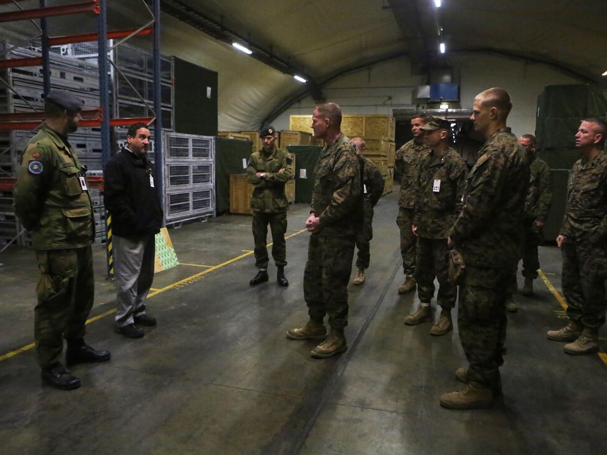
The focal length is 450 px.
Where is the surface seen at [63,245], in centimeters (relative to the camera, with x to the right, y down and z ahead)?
(-160, 12, 303)

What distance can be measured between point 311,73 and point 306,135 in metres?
7.57

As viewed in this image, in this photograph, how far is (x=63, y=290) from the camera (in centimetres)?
306

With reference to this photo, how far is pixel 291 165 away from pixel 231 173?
6.83m

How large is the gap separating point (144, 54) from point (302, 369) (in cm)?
820

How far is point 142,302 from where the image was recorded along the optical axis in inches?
170

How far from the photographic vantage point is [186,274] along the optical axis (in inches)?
244

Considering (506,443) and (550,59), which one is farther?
(550,59)

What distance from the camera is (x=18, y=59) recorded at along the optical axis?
6.45 meters

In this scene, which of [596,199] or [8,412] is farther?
[596,199]

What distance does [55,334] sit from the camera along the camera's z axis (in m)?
3.09

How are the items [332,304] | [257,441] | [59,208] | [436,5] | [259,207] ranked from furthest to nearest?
1. [436,5]
2. [259,207]
3. [332,304]
4. [59,208]
5. [257,441]

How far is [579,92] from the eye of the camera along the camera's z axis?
8470mm

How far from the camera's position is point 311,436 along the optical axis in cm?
260

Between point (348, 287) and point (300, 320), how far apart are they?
4.49 feet

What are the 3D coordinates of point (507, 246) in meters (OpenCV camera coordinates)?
(1.26, 0.12, 2.77)

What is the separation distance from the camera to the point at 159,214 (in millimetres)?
4102

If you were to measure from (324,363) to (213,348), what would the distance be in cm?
96

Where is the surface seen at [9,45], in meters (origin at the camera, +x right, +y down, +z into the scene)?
(-4.54, -2.81, 7.04)

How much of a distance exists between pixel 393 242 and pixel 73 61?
21.7 ft

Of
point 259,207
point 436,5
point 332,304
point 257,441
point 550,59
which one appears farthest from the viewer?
point 550,59

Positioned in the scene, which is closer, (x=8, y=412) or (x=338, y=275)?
(x=8, y=412)

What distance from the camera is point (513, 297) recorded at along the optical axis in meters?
5.36
